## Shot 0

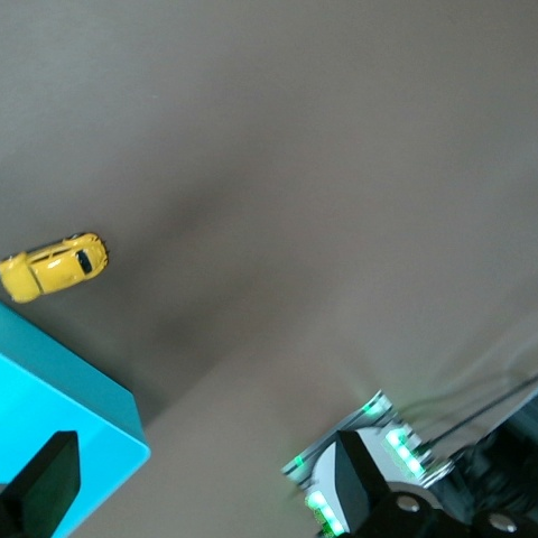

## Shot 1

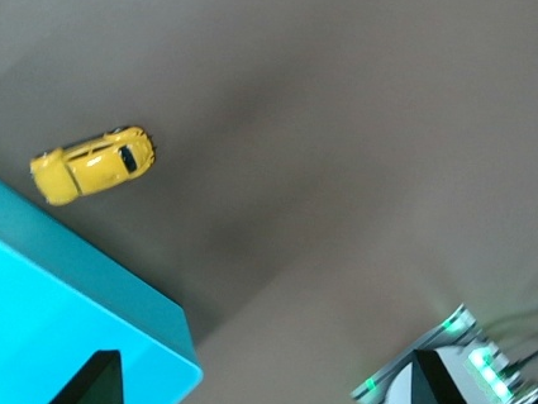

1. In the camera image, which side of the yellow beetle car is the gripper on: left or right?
right
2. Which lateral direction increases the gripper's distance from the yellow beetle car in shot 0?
right
